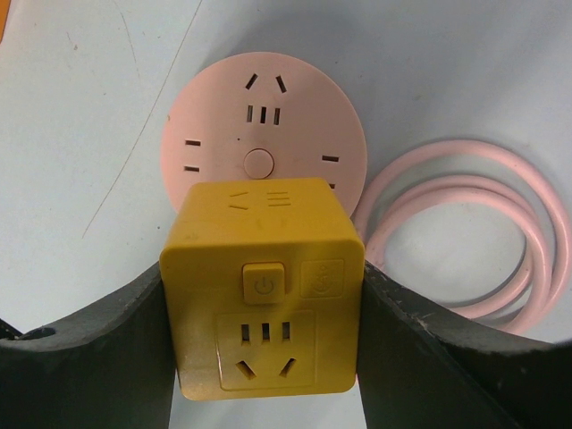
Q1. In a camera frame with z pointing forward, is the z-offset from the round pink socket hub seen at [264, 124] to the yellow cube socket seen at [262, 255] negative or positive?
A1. Negative.

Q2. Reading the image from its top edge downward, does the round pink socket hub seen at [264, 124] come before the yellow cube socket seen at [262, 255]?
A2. Yes.

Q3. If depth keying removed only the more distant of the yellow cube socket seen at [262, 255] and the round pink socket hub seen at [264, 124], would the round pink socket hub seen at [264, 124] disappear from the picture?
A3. Yes.

